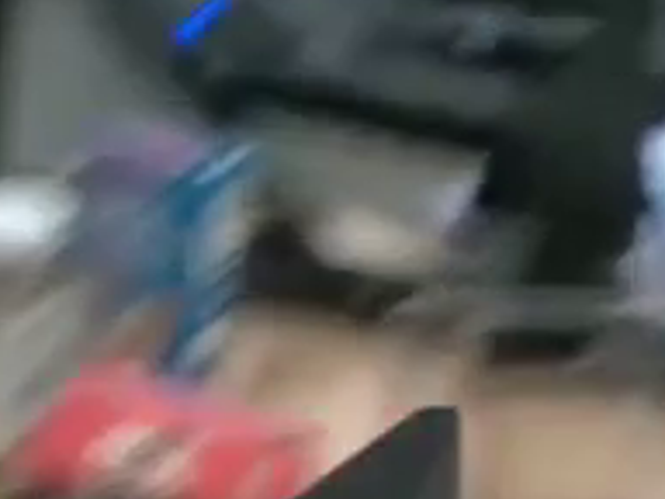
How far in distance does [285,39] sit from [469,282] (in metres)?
0.438

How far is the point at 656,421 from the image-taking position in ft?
2.120

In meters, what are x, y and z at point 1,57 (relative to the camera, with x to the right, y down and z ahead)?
(-0.178, -0.106, 0.669)

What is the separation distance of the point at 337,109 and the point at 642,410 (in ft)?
1.535

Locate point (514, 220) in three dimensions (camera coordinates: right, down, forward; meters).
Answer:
(0.113, -0.018, 0.682)

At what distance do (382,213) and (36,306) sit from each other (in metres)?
0.438

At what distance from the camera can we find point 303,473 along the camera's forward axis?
1.087ft

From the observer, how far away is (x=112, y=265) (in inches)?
22.40

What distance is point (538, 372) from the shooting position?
0.678 metres

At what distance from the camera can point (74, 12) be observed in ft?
2.281

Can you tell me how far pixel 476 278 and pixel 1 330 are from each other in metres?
0.326

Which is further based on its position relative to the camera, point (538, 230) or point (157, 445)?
point (538, 230)

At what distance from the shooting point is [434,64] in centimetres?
109.0

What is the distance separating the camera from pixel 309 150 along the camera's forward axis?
3.351 ft

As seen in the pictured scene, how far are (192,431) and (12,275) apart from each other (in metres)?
0.175

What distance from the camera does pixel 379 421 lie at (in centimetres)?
59.8

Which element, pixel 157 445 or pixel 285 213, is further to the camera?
pixel 285 213

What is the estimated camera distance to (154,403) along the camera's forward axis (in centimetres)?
34.3

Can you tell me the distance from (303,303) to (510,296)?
4.93 inches

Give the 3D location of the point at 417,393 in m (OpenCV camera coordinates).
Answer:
(0.050, 0.081, 0.632)
